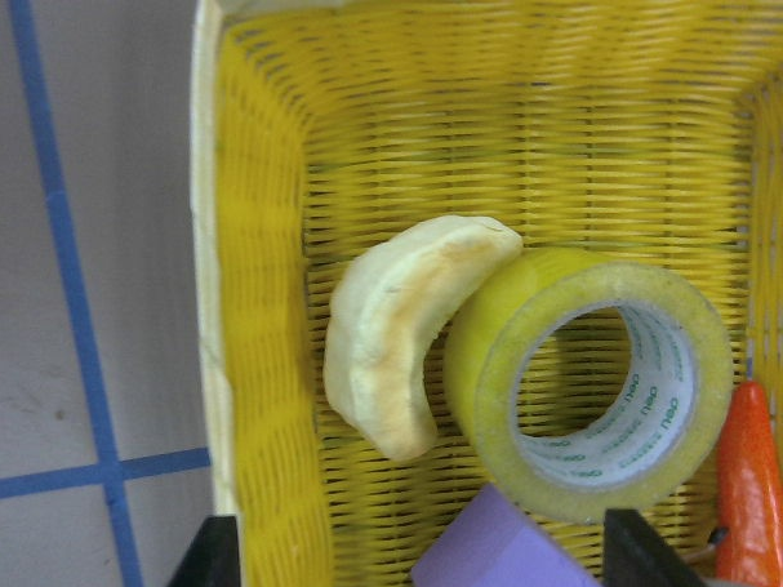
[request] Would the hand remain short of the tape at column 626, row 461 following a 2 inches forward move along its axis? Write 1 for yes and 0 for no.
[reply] 1
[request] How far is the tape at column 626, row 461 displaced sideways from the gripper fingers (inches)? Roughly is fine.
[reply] 4 to the right
